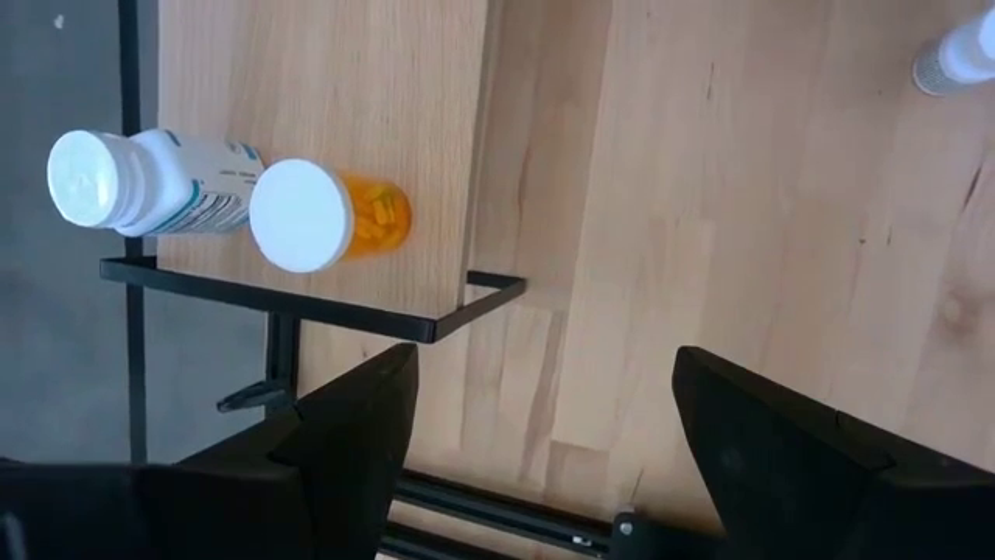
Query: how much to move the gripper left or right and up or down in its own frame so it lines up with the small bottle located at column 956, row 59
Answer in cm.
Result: 24.1 centimeters right / 7.8 centimeters up.
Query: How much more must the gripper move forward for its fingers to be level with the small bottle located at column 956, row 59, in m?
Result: 0.207 meters.
